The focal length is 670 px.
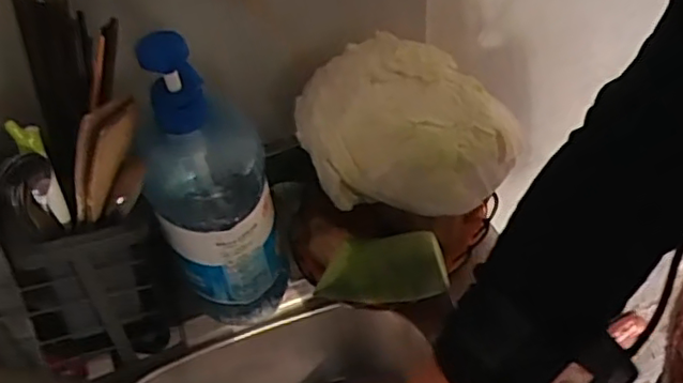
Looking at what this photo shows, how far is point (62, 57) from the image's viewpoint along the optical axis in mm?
456

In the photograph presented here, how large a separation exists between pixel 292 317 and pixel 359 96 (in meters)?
0.226

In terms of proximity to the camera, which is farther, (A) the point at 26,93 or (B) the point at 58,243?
(A) the point at 26,93

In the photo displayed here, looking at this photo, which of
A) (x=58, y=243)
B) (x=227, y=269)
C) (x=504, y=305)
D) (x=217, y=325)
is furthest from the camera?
(x=217, y=325)

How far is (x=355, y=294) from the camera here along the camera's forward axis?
1.788ft

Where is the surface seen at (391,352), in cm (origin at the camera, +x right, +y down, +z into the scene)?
(5.0, 16.2, 67.2)

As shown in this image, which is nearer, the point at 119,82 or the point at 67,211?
the point at 67,211

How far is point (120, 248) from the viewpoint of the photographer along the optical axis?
478 millimetres

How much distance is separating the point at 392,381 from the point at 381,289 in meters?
0.192

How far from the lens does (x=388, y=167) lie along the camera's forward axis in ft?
1.755

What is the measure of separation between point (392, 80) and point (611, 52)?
13.76 inches

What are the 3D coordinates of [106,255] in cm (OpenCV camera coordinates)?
(-16.7, 4.5, 47.5)

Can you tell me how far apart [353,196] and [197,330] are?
0.195 m

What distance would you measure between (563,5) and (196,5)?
38.1 cm

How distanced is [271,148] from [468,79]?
21.4 centimetres

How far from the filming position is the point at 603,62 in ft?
2.550

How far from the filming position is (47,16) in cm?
42.8

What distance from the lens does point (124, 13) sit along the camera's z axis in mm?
544

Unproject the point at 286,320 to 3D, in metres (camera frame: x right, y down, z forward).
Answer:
(-0.052, 0.123, 0.636)

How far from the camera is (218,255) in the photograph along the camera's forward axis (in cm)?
51.6

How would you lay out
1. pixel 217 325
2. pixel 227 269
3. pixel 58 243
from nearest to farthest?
pixel 58 243 → pixel 227 269 → pixel 217 325

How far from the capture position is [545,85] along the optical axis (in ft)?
2.545
